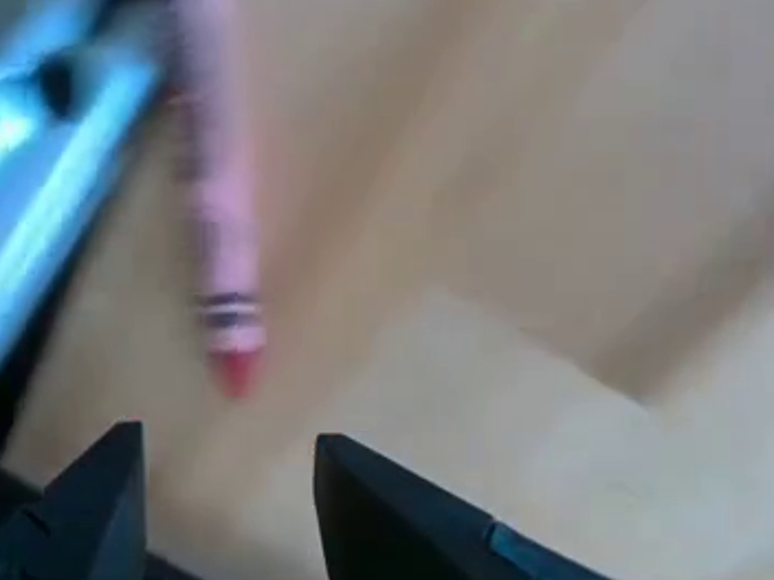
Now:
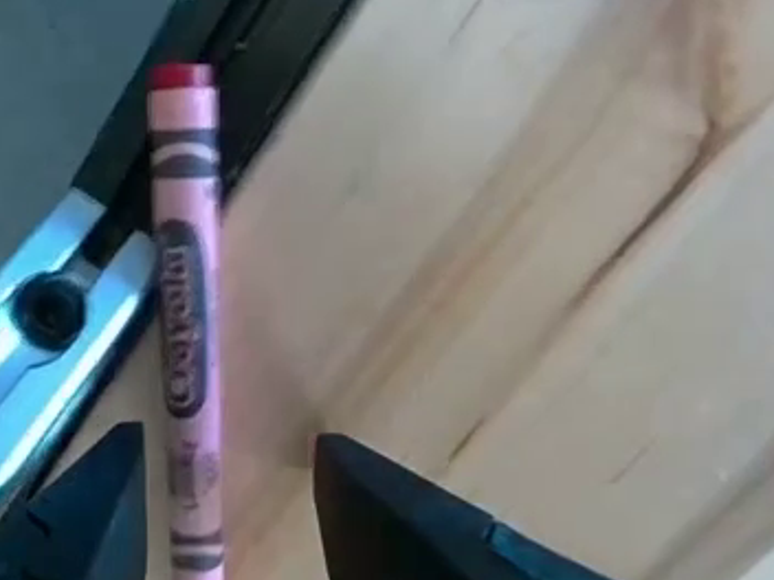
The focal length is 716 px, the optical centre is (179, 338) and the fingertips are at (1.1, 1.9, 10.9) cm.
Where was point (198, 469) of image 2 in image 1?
[222, 230]
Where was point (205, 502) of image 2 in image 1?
[232, 262]
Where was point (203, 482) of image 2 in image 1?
[228, 243]
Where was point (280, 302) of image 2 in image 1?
[288, 58]
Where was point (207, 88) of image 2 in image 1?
out of view
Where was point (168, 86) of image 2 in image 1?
out of view
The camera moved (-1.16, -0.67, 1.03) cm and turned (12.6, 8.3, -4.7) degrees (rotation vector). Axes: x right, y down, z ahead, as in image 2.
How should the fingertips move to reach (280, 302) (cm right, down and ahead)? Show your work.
Match in image 1: (288, 58)
Lens distortion: small
Without the rotation = (288, 58) rotated by (-12.6, -8.3, 4.7) degrees = (195, 235)
Shift in x = 195 - 280 = -85 px
Pixels from centre = 195 - 179 = 16 px
Depth = (focal length * move right - pixels from centre * move ahead) / shift = (716 * (-1.16) - 16 * 1.03) / (-85) = (-830.56 - 16.48) / (-85) = -847.04 / (-85) = 10.0 cm
Right of the camera = (x - centre x) * depth / focal length = (280 - 179) * 10.0 / 716 = 1.4 cm
Down from the camera = (y - centre y) * depth / focal length = (302 - 338) * 10.0 / 716 = -0.5 cm
From the fingertips = (right, down, depth) - fingertips = (1.4, -0.5, 10.0) - (1.1, 1.9, 10.9) = (0.3, -2.4, -0.9) cm
Between the fingers? no
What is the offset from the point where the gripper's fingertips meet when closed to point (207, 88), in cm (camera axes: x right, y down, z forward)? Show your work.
Match in image 1: out of view, so can't triangulate
Depth by eye ≈ 9.1 cm
Right of the camera = (x - centre x) * depth / focal length = (207 - 179) * 9.1 / 716 = 0.4 cm
Down from the camera = (y - centre y) * depth / focal length = (88 - 338) * 9.1 / 716 = -3.2 cm
From the fingertips = (right, down, depth) - fingertips = (0.4, -3.2, 9.1) - (1.1, 1.9, 10.9) = (-0.7, -5.1, -1.8) cm
Between the fingers? no
